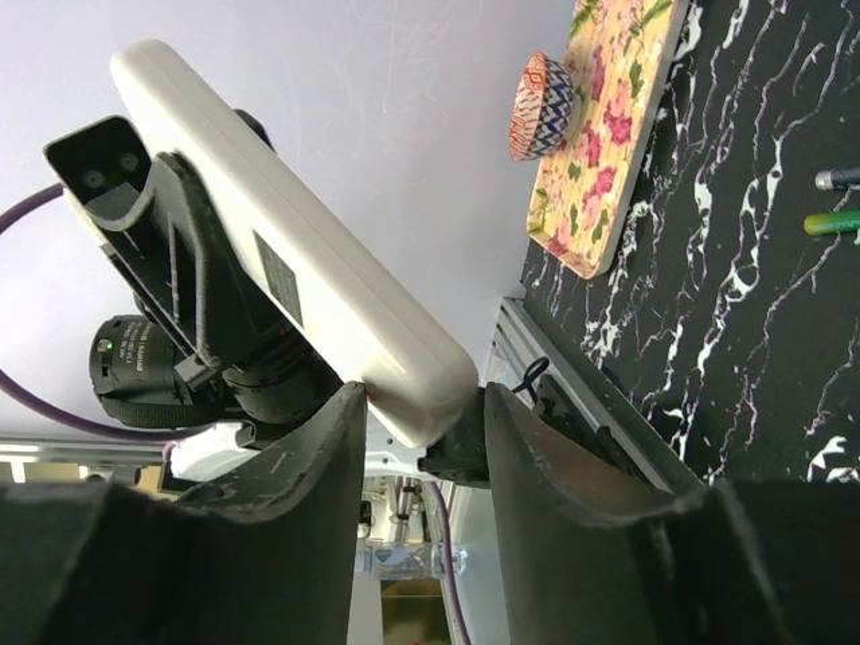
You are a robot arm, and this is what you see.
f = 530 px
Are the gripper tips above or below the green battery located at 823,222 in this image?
Below
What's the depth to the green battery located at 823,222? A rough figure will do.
Roughly 11 inches
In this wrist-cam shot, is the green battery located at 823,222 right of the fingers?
Yes
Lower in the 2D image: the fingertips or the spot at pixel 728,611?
The spot at pixel 728,611
